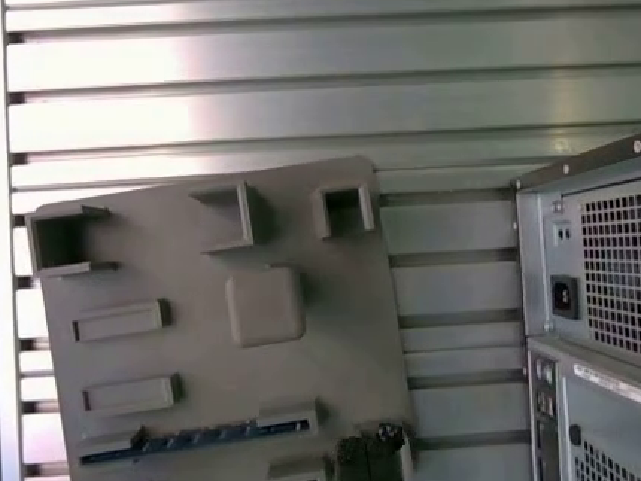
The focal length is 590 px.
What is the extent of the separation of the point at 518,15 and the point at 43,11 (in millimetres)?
311

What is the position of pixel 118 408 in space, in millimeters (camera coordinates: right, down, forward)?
(-121, 101, 357)

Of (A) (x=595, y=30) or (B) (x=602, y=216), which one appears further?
(A) (x=595, y=30)

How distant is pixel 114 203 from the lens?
1.223 feet

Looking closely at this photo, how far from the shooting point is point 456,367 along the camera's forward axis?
38.1 centimetres

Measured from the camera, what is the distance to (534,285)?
371 millimetres

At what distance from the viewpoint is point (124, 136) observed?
38.0 centimetres

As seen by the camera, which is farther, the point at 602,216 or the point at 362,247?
the point at 362,247

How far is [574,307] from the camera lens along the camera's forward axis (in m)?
0.327

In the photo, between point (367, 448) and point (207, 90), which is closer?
point (367, 448)

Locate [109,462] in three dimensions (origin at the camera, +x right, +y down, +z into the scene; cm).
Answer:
(-12.3, 13.0, 34.7)

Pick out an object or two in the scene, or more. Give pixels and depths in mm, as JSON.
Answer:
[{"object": "bench", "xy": [377, 61], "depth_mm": 384}, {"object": "grey holder", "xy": [301, 231], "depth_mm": 374}]

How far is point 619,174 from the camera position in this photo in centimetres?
26.3

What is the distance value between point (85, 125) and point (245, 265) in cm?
13.8

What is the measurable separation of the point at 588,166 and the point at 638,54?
0.168 meters

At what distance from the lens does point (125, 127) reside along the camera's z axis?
38.1cm

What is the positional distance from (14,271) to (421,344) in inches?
10.44

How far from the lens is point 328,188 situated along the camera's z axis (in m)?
0.337
